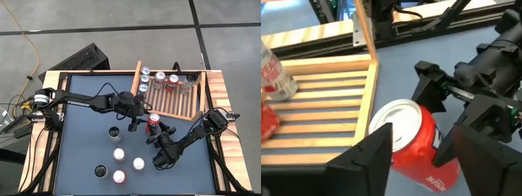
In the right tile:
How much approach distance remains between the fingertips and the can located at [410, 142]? 0.9 in.
